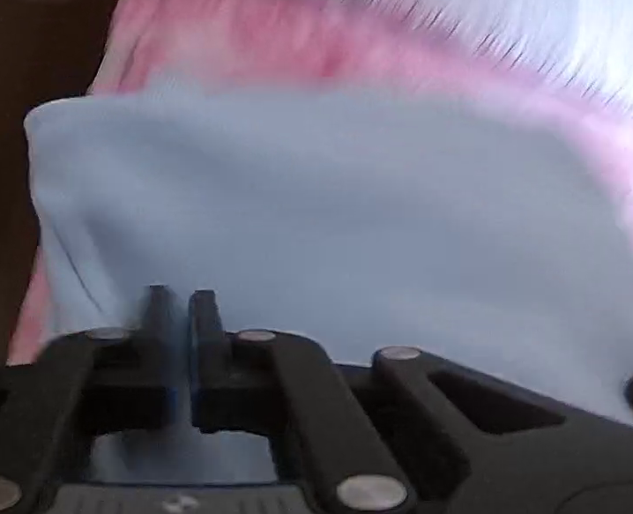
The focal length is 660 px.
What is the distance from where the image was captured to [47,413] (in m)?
0.076

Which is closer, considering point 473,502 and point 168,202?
point 473,502

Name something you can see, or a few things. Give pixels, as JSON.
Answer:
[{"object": "light blue garment", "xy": [325, 219]}]

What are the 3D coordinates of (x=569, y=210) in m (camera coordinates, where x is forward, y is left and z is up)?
(0.265, -0.108, 0.016)

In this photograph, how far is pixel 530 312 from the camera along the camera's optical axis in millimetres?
225

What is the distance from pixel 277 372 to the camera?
0.098m

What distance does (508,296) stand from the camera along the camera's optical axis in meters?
0.225

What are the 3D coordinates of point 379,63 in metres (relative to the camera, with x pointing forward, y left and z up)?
(0.491, -0.051, 0.146)

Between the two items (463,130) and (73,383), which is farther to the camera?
(463,130)

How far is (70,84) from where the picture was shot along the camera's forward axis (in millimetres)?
1163

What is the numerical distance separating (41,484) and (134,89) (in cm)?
38.2

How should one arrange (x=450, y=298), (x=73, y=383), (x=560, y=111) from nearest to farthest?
(x=73, y=383), (x=450, y=298), (x=560, y=111)

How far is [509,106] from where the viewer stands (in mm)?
515

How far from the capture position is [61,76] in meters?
1.167

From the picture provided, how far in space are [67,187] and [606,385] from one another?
0.194 meters

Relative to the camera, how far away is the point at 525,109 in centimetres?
52.3

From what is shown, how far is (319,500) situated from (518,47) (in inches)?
21.02

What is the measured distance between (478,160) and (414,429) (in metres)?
0.190
